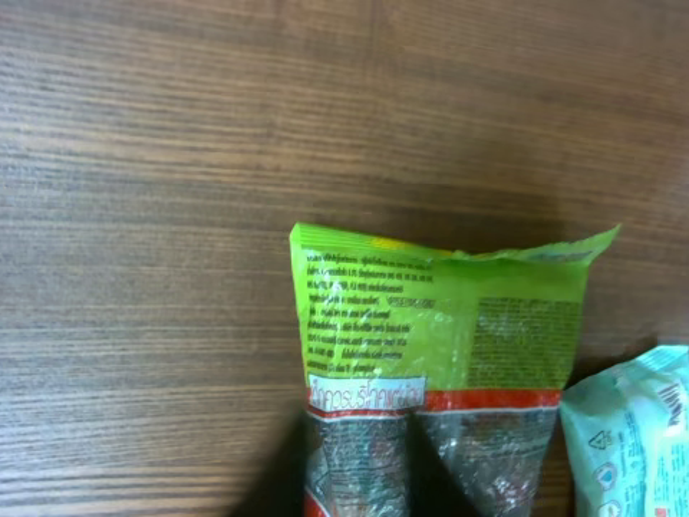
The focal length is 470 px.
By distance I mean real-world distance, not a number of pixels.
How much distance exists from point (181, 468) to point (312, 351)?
8.4 centimetres

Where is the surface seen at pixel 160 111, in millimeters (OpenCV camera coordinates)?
(-66, -53, 169)

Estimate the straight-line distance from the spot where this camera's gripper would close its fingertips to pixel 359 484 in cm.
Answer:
9.5

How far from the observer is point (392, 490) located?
180mm

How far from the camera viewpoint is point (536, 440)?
0.202 metres

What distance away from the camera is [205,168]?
0.176 m

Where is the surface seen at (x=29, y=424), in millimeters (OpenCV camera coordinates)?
(-120, 64, 180)

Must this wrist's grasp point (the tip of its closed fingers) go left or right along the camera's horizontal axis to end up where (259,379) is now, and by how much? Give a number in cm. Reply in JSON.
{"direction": "left", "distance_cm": 3.8}

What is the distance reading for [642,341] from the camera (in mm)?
241

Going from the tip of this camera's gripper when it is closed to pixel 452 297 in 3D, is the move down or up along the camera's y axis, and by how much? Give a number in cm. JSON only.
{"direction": "up", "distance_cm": 1.9}

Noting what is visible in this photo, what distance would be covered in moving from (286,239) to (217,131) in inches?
1.89

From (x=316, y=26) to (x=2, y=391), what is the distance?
7.08 inches

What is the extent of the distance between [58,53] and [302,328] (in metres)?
0.125

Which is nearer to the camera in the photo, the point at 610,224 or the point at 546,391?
the point at 546,391

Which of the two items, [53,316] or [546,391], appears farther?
[546,391]

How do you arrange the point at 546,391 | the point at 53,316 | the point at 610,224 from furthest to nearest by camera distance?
1. the point at 610,224
2. the point at 546,391
3. the point at 53,316

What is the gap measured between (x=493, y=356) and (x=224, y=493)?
130 mm

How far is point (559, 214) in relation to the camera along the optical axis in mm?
214

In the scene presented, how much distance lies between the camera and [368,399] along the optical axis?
17.1 cm

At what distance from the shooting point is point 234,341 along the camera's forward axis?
19.2cm

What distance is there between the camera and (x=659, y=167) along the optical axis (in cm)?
22.2

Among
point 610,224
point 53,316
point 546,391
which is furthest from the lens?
point 610,224

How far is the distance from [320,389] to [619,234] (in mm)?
166

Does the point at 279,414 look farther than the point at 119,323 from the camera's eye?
Yes

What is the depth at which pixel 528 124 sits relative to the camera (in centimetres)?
20.2

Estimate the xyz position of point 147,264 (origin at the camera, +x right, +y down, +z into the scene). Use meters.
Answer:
(-0.074, 0.002, 0.178)

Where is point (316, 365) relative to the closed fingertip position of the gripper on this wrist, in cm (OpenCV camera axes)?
(-1.2, 0.5, 7.3)
